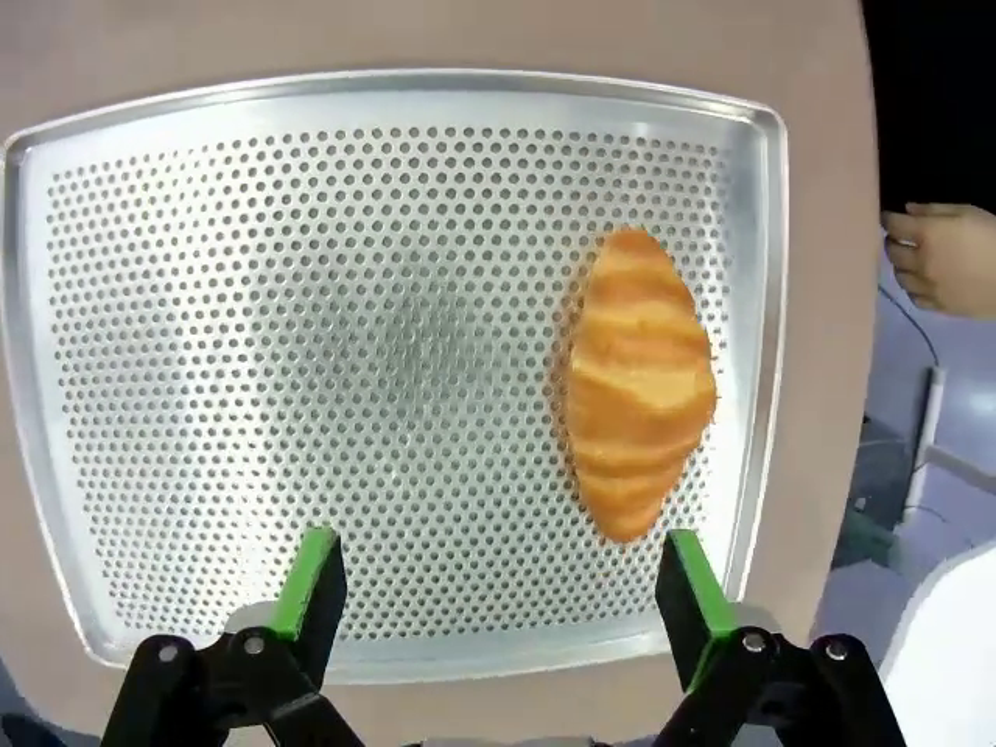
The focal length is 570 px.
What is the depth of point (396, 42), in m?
0.221
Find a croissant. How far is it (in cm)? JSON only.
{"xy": [638, 402], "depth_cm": 22.3}
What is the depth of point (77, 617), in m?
0.247
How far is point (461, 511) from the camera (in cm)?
27.4
